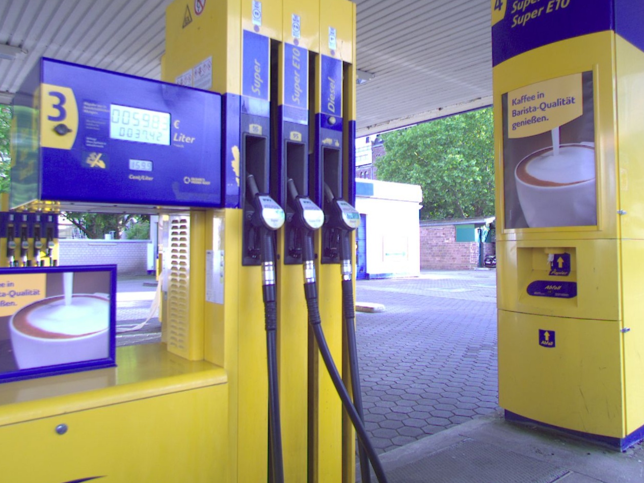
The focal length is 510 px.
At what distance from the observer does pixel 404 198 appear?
24.9 meters

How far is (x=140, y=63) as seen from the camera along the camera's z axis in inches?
49.3

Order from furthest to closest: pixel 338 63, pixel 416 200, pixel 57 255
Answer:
pixel 416 200 > pixel 57 255 > pixel 338 63

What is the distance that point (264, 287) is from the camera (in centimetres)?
1937

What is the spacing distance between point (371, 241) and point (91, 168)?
73.6ft

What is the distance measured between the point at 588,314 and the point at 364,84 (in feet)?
38.1

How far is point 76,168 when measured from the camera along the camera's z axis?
53.3 inches

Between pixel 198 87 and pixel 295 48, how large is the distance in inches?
14.0

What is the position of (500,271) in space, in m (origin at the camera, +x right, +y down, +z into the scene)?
(1.34, 0.21, 3.80)

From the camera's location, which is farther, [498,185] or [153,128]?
[498,185]

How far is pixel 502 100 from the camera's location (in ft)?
12.4

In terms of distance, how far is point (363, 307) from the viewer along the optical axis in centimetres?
1141

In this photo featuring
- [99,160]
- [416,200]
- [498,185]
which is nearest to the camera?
[99,160]

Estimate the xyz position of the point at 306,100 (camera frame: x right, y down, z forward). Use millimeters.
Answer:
(-55, -500, 1844)

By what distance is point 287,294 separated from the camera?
10737 millimetres

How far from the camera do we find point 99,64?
54.3 inches

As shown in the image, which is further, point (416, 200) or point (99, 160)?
point (416, 200)

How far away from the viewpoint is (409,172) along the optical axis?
38.6 meters

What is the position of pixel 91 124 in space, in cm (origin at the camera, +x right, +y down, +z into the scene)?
(-63, -31, 138)

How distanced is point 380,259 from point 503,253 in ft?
66.1

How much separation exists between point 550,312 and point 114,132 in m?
12.5

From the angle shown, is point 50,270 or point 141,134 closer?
point 141,134

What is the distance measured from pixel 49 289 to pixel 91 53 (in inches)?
300
